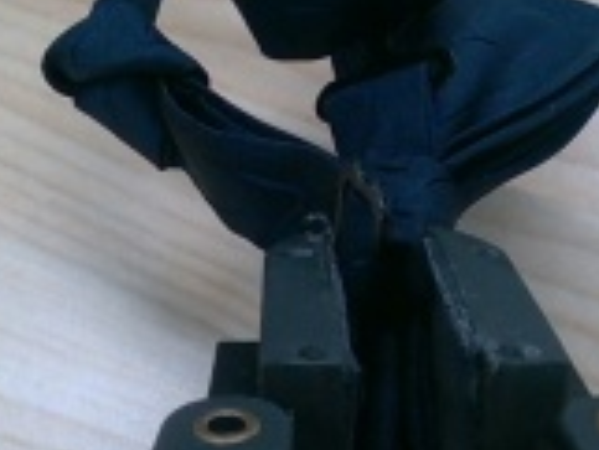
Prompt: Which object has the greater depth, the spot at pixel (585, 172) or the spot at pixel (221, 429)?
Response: Of the spot at pixel (585, 172) and the spot at pixel (221, 429), the more remote from the camera is the spot at pixel (585, 172).

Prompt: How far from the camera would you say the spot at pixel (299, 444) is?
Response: As far as I can tell, the spot at pixel (299, 444) is 7.6cm from the camera.

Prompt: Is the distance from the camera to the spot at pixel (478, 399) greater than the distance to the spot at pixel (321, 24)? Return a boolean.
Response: false

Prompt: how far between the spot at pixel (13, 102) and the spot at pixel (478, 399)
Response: From the spot at pixel (13, 102) to the spot at pixel (478, 399) it is 14.0cm.

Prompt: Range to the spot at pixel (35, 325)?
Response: The spot at pixel (35, 325) sits 14.6cm from the camera.

